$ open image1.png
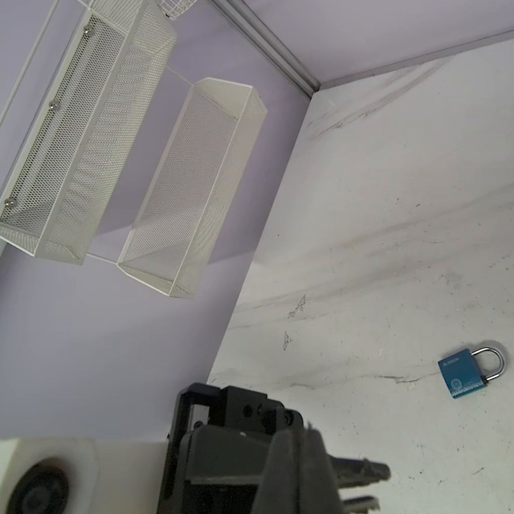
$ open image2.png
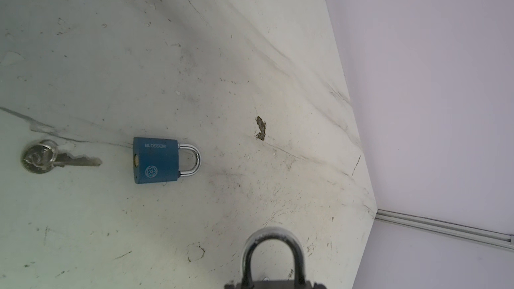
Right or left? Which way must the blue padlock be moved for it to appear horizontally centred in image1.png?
left
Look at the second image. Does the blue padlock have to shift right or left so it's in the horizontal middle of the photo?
right
